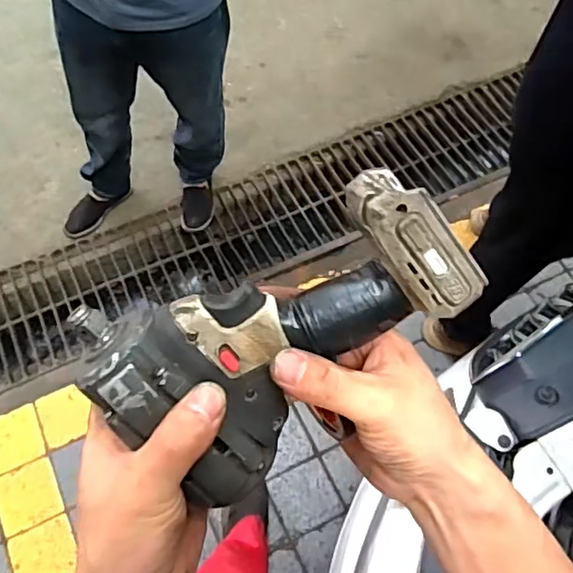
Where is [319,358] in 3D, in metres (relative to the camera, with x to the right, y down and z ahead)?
(0.017, 0.038, 0.315)

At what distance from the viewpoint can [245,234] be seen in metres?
2.016

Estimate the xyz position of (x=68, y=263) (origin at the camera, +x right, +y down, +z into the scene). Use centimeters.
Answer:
(-68.3, -7.2, 185.6)

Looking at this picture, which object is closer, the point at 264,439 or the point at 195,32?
the point at 264,439

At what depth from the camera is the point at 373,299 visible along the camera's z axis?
31.3 centimetres

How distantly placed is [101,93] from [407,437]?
51.21 inches

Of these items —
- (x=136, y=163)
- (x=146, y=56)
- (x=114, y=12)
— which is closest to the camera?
(x=114, y=12)

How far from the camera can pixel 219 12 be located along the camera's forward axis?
1.259 meters

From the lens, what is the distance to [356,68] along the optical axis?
2.262 meters

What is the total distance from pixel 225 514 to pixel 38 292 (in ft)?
2.976

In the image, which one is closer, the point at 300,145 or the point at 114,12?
the point at 114,12

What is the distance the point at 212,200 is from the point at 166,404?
170.3 centimetres

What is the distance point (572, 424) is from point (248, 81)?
1.749m

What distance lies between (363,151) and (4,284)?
1.251 m

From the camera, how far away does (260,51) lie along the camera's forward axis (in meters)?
2.273

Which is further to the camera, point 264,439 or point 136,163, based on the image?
point 136,163

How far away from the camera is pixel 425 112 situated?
214.8 cm

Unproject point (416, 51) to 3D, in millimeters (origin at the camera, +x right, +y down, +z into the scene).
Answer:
(505, -911, 2292)

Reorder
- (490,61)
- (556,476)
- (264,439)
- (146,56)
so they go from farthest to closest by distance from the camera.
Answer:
1. (490,61)
2. (146,56)
3. (556,476)
4. (264,439)

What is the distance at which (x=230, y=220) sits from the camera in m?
2.015

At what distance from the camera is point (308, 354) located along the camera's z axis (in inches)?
12.29

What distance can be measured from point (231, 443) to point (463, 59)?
2278mm

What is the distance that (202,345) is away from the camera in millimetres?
310
